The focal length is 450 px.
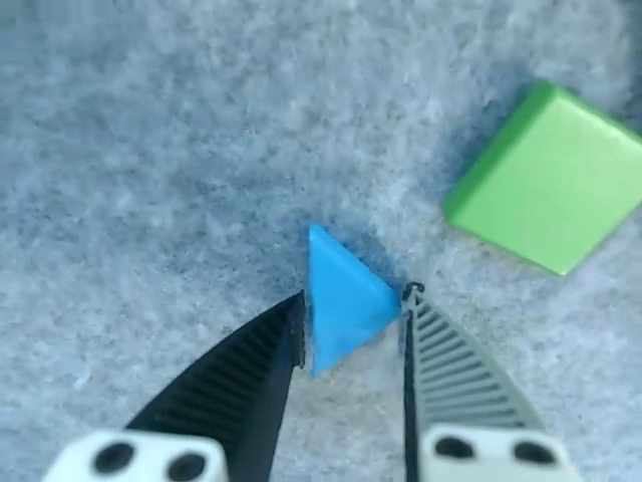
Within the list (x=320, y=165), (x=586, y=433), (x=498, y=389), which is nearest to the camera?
(x=498, y=389)

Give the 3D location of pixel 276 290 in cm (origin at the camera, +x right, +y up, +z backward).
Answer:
(-1.2, -1.4, -12.9)

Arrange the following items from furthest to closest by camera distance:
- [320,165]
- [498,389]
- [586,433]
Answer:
1. [586,433]
2. [320,165]
3. [498,389]

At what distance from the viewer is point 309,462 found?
0.167 metres

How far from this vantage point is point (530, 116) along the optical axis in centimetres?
9.3

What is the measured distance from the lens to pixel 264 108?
10.4cm

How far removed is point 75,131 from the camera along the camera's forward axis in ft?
0.355

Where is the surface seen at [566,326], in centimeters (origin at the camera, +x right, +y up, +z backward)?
(7.0, -2.4, -13.0)

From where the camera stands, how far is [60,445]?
168mm

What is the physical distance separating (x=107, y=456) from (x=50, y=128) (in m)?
0.077

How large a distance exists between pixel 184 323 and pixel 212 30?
8.2 cm

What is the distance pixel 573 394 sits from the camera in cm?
14.3

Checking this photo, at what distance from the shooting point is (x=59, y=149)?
0.362ft

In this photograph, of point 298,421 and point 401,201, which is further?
point 298,421

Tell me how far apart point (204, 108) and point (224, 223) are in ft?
0.096

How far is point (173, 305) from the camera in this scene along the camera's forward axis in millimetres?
133

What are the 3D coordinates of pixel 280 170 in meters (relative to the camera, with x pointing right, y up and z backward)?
(-0.010, 0.018, -0.110)

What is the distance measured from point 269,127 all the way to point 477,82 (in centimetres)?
4.7

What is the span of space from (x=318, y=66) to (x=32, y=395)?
14.5 centimetres

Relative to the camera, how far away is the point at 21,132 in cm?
10.9

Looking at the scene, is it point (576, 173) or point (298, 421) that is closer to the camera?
point (576, 173)

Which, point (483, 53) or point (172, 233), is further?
point (172, 233)

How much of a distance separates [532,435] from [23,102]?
126 millimetres
